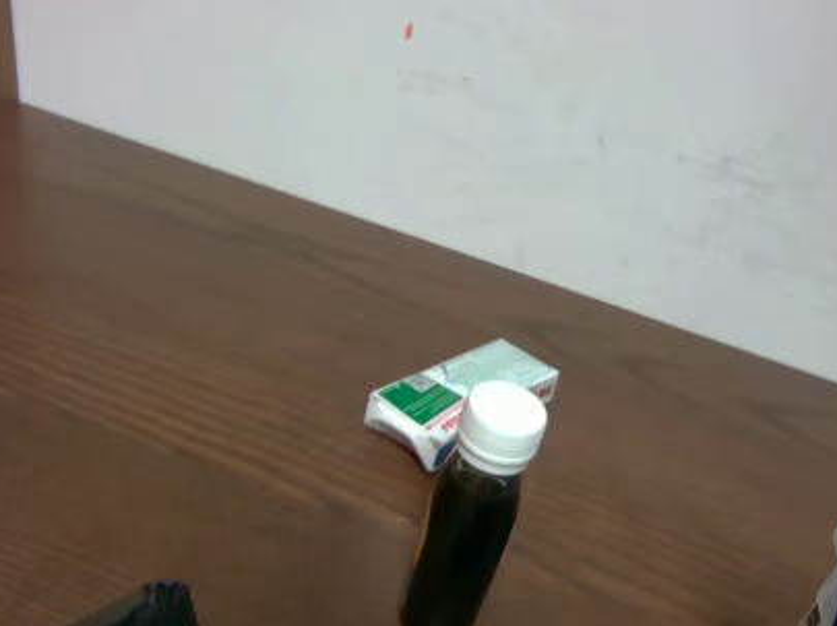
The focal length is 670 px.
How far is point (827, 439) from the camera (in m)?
0.523
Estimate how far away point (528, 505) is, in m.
0.366
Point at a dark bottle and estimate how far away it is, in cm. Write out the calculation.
Location: (503, 420)
Edges: (430, 501), (511, 528)
Apparent size = √((511 - 430)² + (528 - 501)²) = 85 px
Physical size ≈ 3.2 cm
Depth = focal length × physical size / apparent size = 670 × 3.2 / 85 = 25.2 cm
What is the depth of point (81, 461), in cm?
30.5
